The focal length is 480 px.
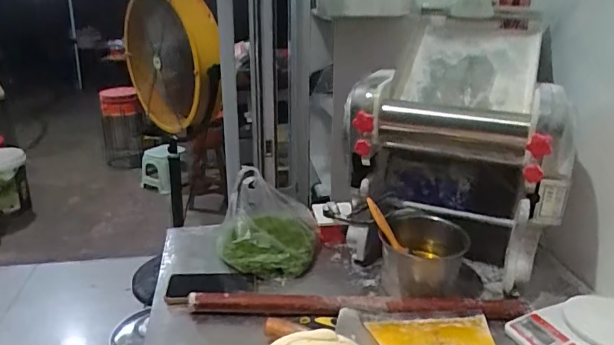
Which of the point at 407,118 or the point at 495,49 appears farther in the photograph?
the point at 495,49

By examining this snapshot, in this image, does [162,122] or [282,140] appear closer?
[162,122]

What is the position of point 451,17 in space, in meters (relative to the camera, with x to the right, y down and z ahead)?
(0.311, -0.335, 1.029)

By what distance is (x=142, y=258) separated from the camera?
232.9 centimetres

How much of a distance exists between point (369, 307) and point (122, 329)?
1101 mm

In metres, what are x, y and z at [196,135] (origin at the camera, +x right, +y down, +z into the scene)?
(-0.663, -0.220, 2.851)

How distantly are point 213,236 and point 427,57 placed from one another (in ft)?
1.924

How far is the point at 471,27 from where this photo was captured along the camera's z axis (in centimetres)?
101.3

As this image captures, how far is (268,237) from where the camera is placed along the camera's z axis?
92.0 cm

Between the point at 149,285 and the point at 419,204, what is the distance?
65.55 inches

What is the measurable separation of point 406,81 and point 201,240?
0.555 meters

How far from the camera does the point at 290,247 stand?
938mm

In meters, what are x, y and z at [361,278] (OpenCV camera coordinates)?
(0.106, 0.205, 0.922)

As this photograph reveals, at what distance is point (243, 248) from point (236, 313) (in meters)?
0.150

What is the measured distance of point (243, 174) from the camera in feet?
3.100

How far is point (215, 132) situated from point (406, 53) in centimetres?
196.0

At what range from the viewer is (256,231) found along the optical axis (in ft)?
3.058

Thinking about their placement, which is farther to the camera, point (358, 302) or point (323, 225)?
point (323, 225)

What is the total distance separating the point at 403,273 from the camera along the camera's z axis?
0.840m

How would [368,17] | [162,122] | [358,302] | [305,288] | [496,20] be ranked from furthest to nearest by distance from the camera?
[162,122], [368,17], [496,20], [305,288], [358,302]

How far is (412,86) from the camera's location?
0.922 meters

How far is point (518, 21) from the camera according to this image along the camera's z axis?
40.09 inches

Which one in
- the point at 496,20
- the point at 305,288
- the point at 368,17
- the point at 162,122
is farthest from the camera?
the point at 162,122
